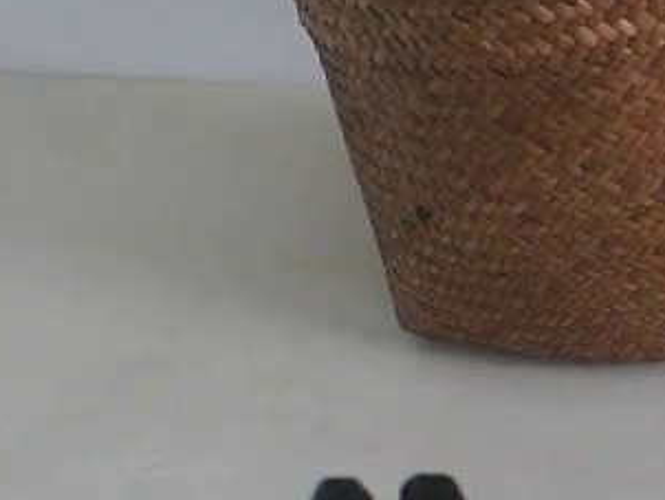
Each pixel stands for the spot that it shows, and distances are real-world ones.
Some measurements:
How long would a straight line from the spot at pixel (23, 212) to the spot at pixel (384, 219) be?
~14.3 inches.
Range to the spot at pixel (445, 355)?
~22.6 inches.
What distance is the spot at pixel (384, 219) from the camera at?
~20.9 inches.
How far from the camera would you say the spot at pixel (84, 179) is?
~32.0 inches.
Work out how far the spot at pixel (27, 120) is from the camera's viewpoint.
~35.7 inches.
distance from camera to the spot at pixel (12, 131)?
~35.5 inches.
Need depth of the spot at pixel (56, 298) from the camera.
~27.7 inches.
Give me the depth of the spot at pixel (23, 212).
~31.4 inches.
